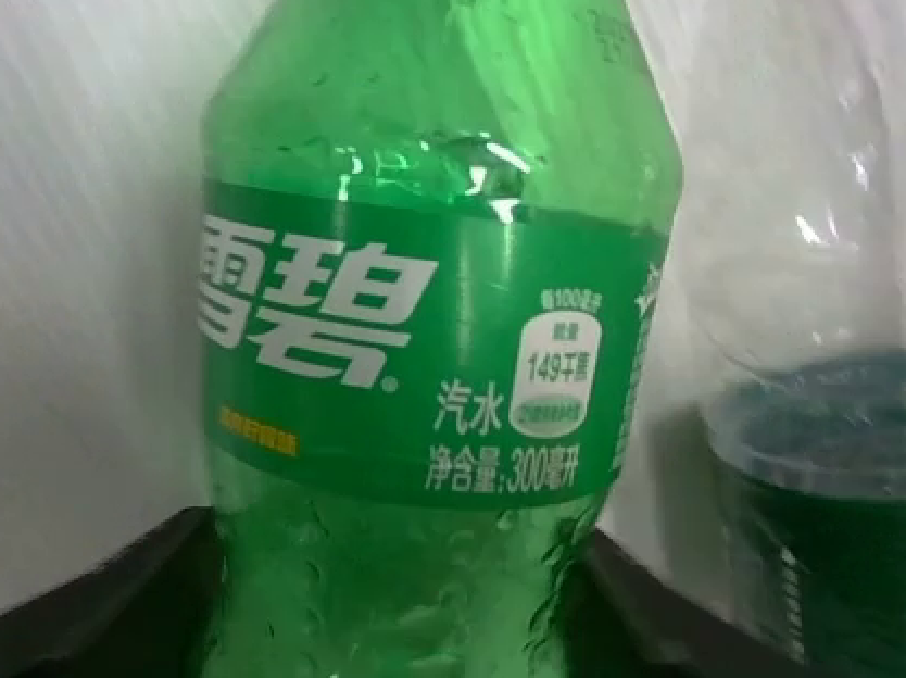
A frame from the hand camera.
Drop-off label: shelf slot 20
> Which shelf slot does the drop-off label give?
Slot 20
> Give me the side offset to the dark green label @ [900, 544], measured from the fingertips.
2.8 inches right
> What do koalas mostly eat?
Koalas mostly eat eucalyptus leaves.
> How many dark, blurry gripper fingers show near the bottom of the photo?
Two
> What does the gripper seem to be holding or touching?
It seems to have its dark fingers around a green plastic drink bottle.
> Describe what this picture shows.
A green soda bottle with white Chinese writing on its label is seen close up between two dark gripper fingers, with a clear container with a dark green lower part to its right and a pale surface behind.
